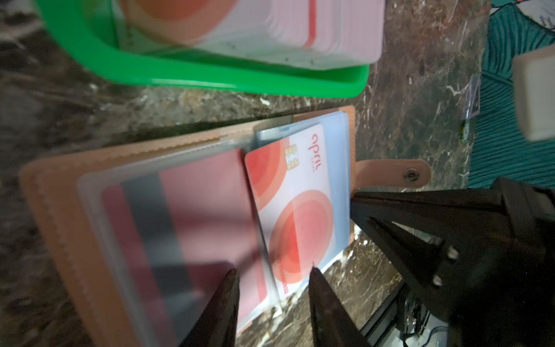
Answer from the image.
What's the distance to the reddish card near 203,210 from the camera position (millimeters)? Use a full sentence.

In camera coordinates, the reddish card near 203,210 has a depth of 84mm.

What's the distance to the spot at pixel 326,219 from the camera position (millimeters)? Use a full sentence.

In camera coordinates, the spot at pixel 326,219 has a depth of 127mm.

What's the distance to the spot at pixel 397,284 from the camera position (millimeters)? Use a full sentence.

In camera coordinates, the spot at pixel 397,284 has a depth of 240mm.

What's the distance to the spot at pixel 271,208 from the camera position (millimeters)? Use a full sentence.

In camera coordinates, the spot at pixel 271,208 has a depth of 101mm.

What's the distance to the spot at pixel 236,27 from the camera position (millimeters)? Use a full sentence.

In camera coordinates, the spot at pixel 236,27 has a depth of 50mm.

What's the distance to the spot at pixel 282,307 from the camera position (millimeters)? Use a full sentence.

In camera coordinates, the spot at pixel 282,307 has a depth of 128mm.

